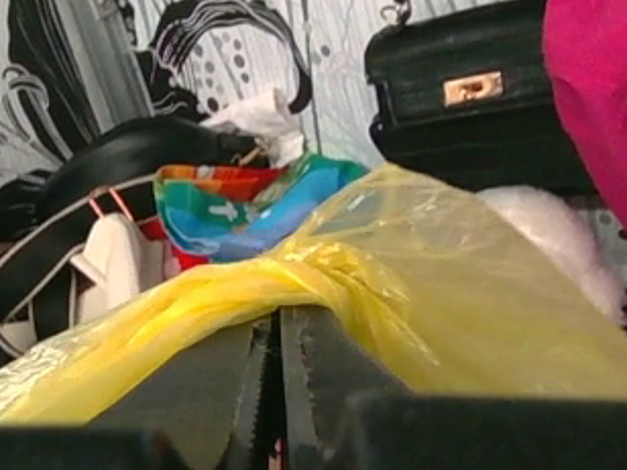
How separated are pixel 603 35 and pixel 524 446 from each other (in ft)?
1.362

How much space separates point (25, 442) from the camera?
0.034 m

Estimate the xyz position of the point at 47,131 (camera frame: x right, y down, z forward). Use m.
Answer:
(-0.274, -0.107, 0.798)

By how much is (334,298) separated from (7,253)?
567 millimetres

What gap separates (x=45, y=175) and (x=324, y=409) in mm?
777

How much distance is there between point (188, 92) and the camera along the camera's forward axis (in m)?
0.810

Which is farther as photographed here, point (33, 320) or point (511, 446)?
point (33, 320)

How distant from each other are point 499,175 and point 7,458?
1.889 feet

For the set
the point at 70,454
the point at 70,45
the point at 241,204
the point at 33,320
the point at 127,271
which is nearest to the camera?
the point at 70,454

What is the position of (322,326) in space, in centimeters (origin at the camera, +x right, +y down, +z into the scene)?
(0.1, 1.3, 11.1)

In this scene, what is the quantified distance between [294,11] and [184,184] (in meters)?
0.183

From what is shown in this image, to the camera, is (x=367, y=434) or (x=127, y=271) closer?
(x=367, y=434)

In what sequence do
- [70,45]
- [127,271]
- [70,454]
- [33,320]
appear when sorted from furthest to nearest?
[70,45], [33,320], [127,271], [70,454]

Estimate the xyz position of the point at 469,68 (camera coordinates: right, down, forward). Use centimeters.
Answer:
(10.8, -11.6, 55.0)

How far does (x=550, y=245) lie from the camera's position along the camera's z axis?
52.8 cm

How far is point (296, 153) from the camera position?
757 mm

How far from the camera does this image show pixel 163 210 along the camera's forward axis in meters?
0.623

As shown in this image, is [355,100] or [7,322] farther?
[355,100]

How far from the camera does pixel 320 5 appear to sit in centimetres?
67.7

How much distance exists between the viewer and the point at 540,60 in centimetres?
52.0

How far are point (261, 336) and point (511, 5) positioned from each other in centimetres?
48.4

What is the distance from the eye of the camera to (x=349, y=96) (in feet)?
2.332

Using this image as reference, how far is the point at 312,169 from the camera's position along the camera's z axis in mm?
727
